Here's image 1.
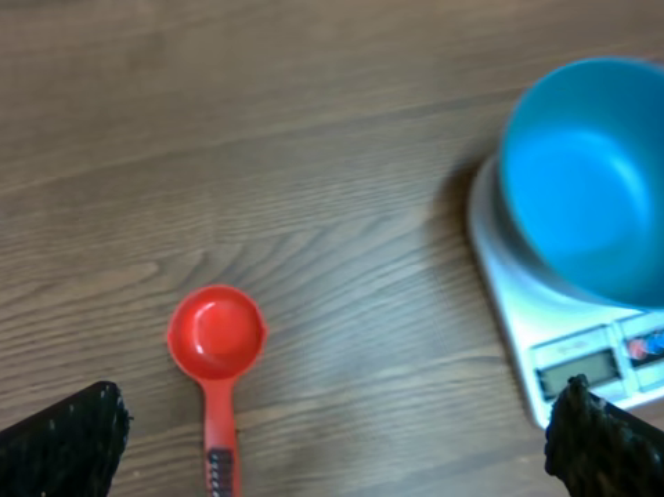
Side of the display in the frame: right.
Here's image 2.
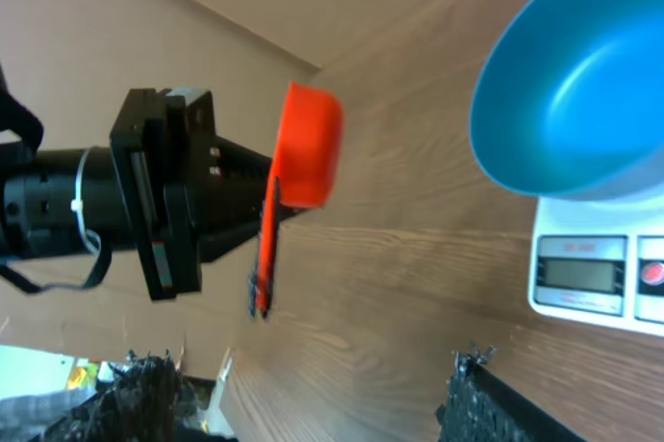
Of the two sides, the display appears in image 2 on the right.
